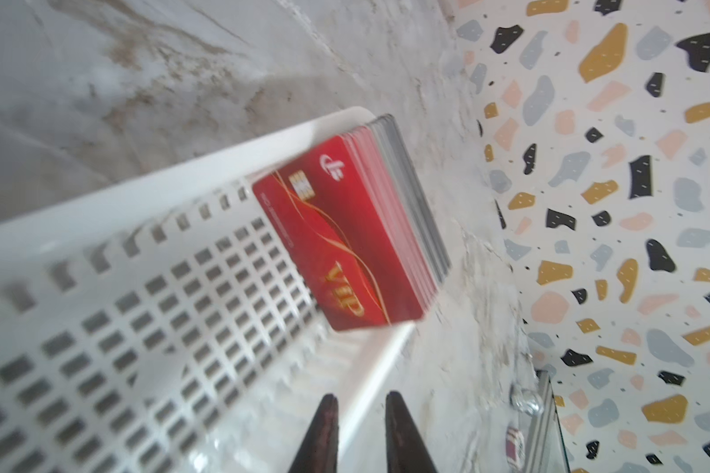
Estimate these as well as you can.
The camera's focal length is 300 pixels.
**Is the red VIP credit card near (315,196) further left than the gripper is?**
yes

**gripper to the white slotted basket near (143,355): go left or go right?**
left

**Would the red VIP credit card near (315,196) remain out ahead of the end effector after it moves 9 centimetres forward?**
no

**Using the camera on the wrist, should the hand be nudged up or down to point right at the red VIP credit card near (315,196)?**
up

